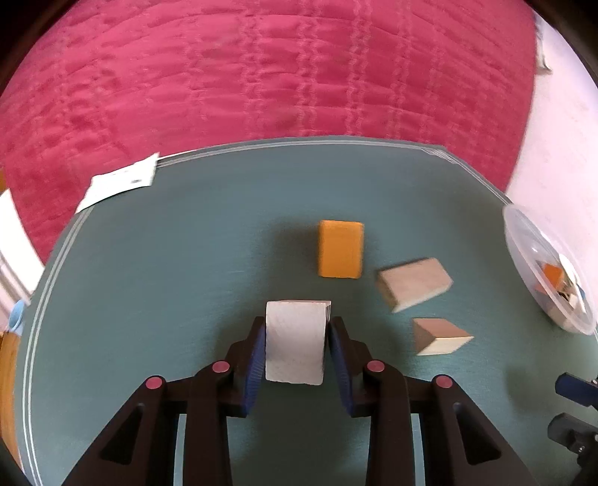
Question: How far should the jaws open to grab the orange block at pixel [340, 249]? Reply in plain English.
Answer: My estimate is 3.4 cm.

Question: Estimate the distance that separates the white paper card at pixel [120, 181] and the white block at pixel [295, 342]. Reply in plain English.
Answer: About 36.8 cm.

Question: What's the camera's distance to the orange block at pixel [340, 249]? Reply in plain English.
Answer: Roughly 16.6 cm.

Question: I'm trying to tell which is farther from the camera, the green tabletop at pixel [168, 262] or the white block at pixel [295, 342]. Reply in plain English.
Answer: The green tabletop, by depth.

